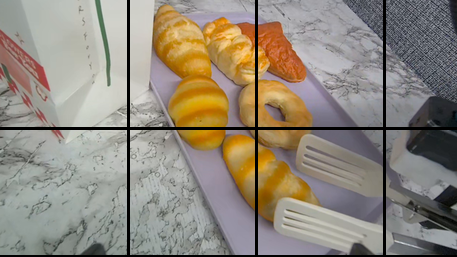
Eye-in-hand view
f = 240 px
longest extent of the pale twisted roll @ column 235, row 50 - 4.3 inches
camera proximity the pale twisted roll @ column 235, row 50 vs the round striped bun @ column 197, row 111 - The round striped bun
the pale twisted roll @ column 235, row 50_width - 2.4 inches
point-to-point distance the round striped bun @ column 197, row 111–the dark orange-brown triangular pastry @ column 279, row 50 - 7.5 inches
